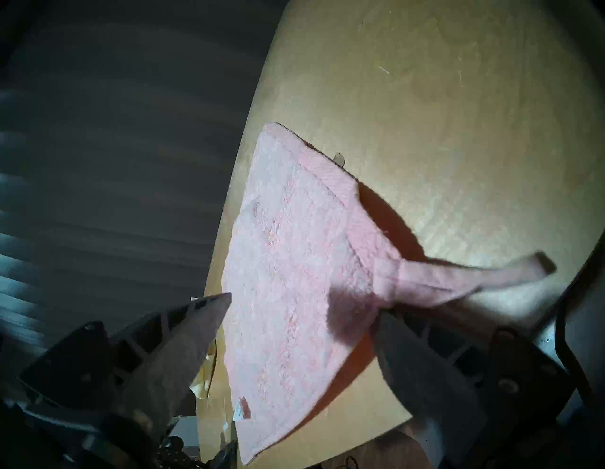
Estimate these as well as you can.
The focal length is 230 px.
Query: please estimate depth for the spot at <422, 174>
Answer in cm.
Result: 10.0 cm
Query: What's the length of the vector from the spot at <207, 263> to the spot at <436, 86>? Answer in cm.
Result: 149.4 cm
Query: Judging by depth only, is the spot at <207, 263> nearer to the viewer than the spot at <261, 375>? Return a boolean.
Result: false
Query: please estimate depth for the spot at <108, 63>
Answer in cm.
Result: 69.4 cm
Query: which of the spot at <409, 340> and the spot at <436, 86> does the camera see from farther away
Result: the spot at <436, 86>
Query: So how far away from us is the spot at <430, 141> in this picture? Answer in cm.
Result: 9.8 cm
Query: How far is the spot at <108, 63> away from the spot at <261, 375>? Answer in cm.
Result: 118.1 cm
